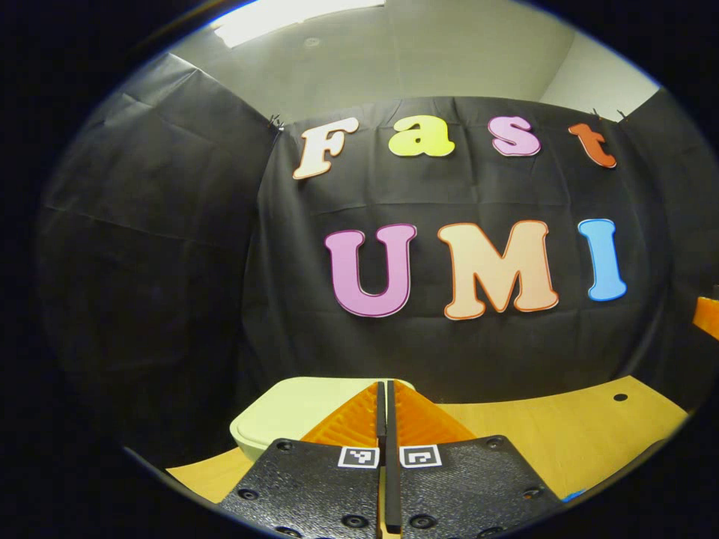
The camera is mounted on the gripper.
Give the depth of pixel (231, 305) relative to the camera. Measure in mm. It's roughly 749 millimetres from the lens.
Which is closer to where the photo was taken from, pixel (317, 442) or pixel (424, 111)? It looks like pixel (317, 442) is nearer.
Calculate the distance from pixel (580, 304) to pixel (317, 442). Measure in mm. About 759 millimetres.
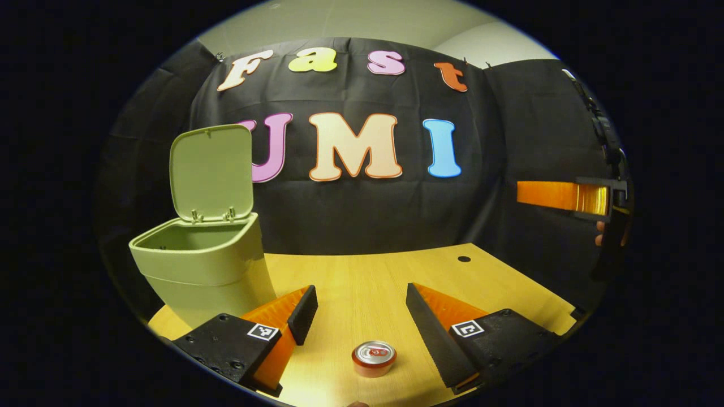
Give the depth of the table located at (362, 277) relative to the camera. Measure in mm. It's roughly 534 millimetres from the lens.
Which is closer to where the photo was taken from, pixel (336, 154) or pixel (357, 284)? It looks like pixel (357, 284) is nearer.
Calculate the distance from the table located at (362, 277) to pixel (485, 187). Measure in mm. About 648 millimetres.
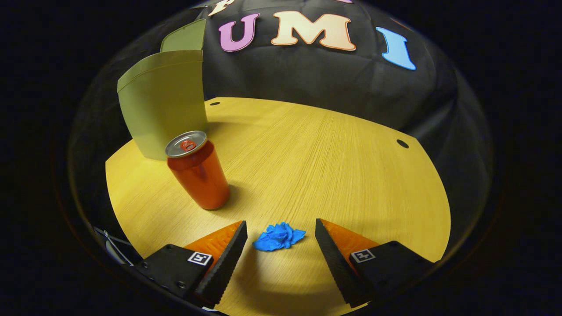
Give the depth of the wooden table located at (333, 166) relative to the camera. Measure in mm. It's roughly 258 millimetres from the lens.
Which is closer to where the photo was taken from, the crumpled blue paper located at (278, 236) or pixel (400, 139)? It looks like the crumpled blue paper located at (278, 236) is nearer.
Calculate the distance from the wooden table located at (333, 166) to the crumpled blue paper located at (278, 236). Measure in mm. About 180 millimetres.
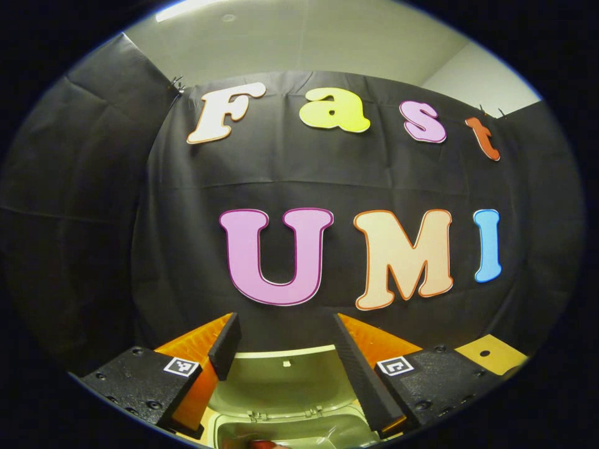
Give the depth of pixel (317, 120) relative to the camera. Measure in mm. It's roughly 546 millimetres from the lens.
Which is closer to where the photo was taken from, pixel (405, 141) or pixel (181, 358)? It looks like pixel (181, 358) is nearer.
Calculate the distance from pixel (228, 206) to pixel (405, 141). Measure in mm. About 602 millimetres.
